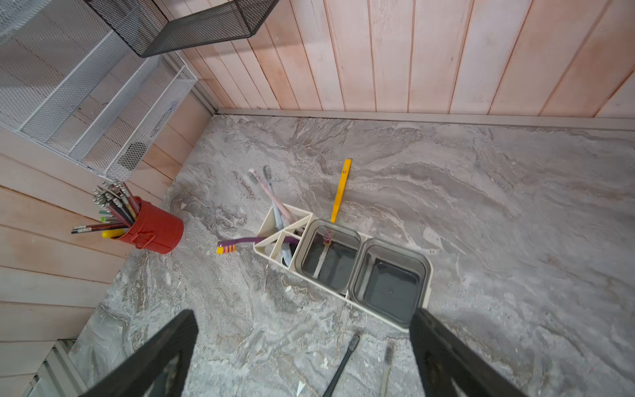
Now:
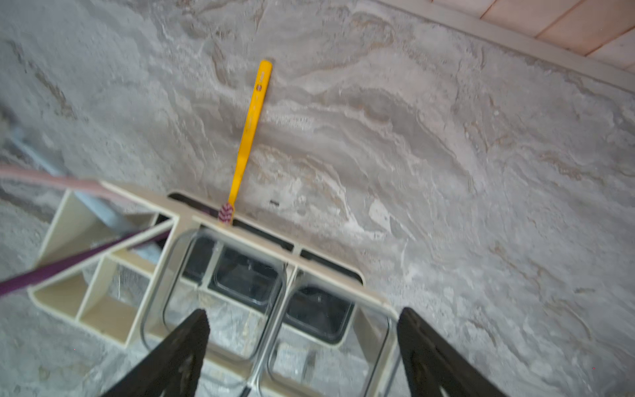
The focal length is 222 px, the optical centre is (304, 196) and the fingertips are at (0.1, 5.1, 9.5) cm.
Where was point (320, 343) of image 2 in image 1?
[396, 332]
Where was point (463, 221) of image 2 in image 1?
[507, 238]
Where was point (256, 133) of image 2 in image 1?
[343, 194]
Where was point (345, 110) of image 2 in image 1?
[397, 177]
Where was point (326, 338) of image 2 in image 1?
[399, 322]
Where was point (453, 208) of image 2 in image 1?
[494, 229]
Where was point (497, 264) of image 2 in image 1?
[554, 273]
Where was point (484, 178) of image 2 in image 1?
[516, 206]
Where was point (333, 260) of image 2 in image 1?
[398, 262]
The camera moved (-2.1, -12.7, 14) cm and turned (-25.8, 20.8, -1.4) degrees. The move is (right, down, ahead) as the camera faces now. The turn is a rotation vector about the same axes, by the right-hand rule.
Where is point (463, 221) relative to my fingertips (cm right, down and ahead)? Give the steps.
Match in image 1: (507, 238)
Lens distortion: small
With the camera's turn undone = (507, 238) rotated by (25.8, -20.8, 1.4) degrees = (394, 140)
Parallax in y = 140 - 221 = -81 px
Pixels from centre = 140 - 196 = -56 px
Depth = (focal length * move down - pixels from centre * move ahead) / parallax = (222 * (-12.7) - (-56) * 14) / (-81) = (-2819.4 - (-784)) / (-81) = -2035.4 / (-81) = 25.1 cm
Right of the camera = (x - centre x) * depth / focal length = (463 - 304) * 25.1 / 222 = 18.0 cm
Down from the camera = (y - centre y) * depth / focal length = (221 - 196) * 25.1 / 222 = 2.8 cm
From the fingertips = (right, down, depth) - fingertips = (18.0, 2.8, 25.1) - (0.1, 5.1, 9.5) = (17.9, -2.3, 15.6) cm
Between the fingers? no
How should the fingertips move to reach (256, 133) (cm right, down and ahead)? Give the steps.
Match in image 1: (343, 194)
Lens distortion: small
With the camera's turn undone = (343, 194) rotated by (25.8, -20.8, 1.4) degrees = (261, 85)
Parallax in y = 85 - 133 = -48 px
Pixels from centre = 85 - 196 = -111 px
Depth = (focal length * move down - pixels from centre * move ahead) / parallax = (222 * (-12.7) - (-111) * 14) / (-48) = (-2819.4 - (-1554)) / (-48) = -1265.4 / (-48) = 26.4 cm
Right of the camera ~ -5.7 cm
Down from the camera ~ -6.9 cm
From the fingertips = (right, down, depth) - fingertips = (-5.7, -6.9, 26.4) - (0.1, 5.1, 9.5) = (-5.8, -12.0, 16.9) cm
Between the fingers? no
